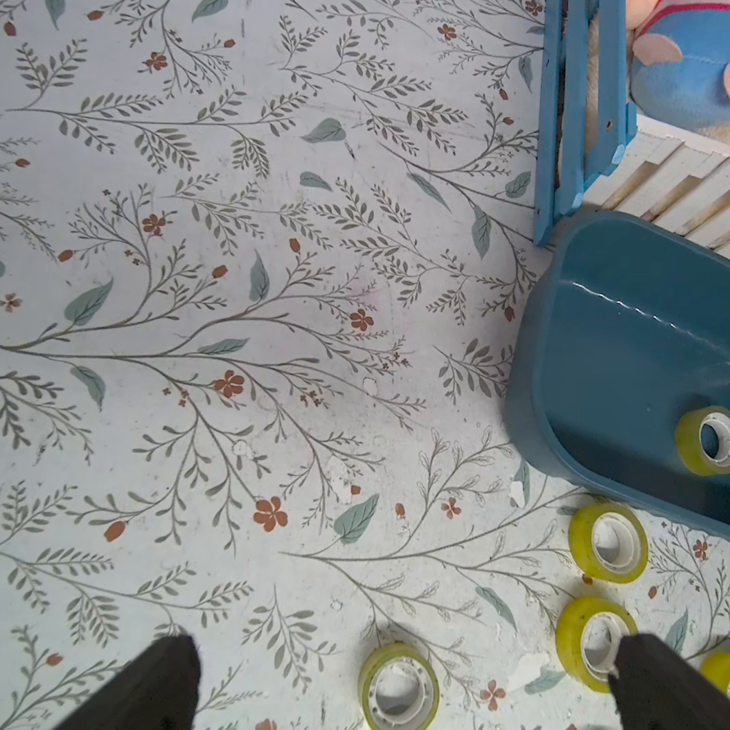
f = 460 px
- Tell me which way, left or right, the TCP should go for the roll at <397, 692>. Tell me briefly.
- The roll at <397, 692> lies to the gripper's left.
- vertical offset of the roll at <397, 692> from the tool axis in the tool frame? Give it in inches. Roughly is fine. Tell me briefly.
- Move the gripper 7 in down.
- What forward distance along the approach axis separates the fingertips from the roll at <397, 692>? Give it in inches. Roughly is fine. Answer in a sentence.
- Depth-wise, along the approach, the roll at <397, 692> lies in front of the fingers by 4 in.
